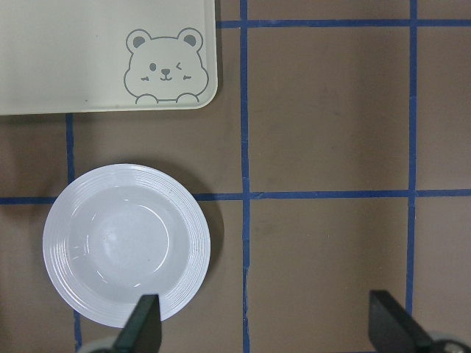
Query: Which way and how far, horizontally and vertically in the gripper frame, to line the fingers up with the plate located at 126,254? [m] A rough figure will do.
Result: left: 0.17 meters, down: 0.09 meters
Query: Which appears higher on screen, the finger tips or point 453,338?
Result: the finger tips
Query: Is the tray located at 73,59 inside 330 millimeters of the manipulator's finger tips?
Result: no
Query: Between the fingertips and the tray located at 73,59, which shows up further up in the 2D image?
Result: the tray located at 73,59
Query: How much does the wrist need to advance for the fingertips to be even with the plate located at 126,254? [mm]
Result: 317 millimeters
